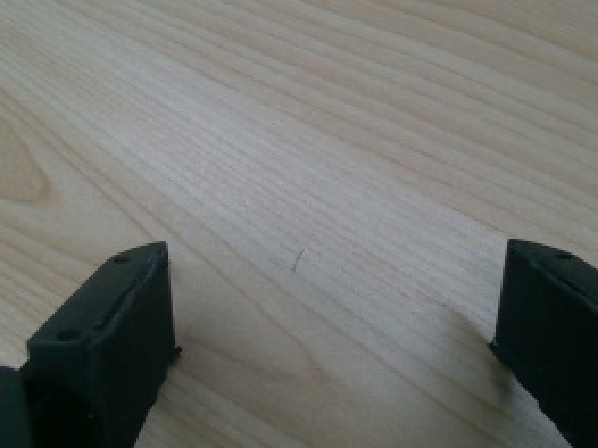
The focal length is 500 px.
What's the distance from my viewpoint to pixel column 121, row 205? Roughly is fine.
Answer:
About 12 centimetres
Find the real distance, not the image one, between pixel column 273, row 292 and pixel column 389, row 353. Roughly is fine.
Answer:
About 3 centimetres
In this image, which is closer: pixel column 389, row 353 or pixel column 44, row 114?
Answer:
Pixel column 389, row 353
